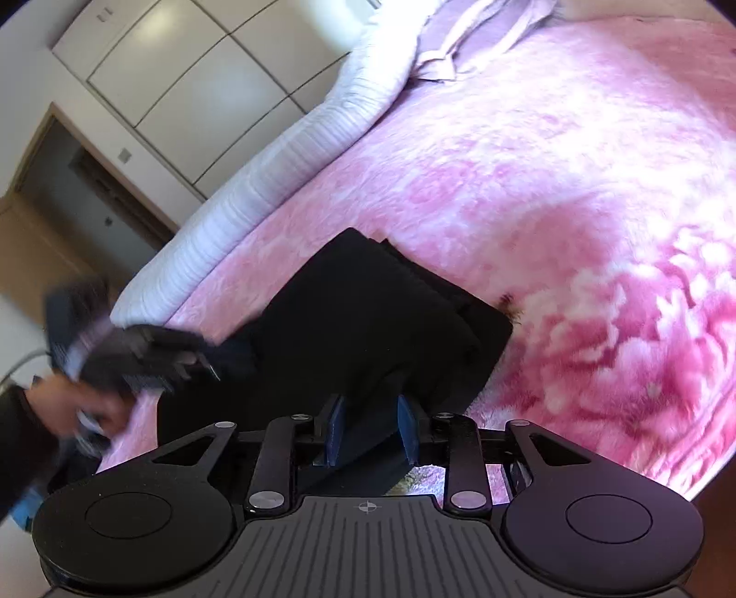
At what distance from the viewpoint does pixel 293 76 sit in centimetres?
171.1

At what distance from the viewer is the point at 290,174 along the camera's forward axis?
702 mm

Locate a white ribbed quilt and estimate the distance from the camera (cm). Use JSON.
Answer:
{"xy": [294, 152], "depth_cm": 68.3}

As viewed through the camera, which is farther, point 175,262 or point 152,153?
point 152,153

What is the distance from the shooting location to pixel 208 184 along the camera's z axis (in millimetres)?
2006

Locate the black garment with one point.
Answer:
[368,331]

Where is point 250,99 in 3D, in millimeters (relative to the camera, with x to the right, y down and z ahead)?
(-703, -1393, 1738)

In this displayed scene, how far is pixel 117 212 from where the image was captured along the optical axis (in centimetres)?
255.2

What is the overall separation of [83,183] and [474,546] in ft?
12.44

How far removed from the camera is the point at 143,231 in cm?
266.0

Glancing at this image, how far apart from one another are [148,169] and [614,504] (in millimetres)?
2529

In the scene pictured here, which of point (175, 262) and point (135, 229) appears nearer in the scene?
point (175, 262)

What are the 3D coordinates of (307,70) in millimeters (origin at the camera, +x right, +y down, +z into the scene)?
(-341, -1567, 1706)

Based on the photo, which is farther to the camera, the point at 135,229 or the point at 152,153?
the point at 135,229

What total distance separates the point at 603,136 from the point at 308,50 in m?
2.18

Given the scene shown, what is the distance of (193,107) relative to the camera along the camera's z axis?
1670 millimetres

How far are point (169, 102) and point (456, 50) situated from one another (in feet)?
6.42

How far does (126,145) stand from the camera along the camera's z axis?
166.0cm

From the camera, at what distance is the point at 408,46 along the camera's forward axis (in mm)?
587
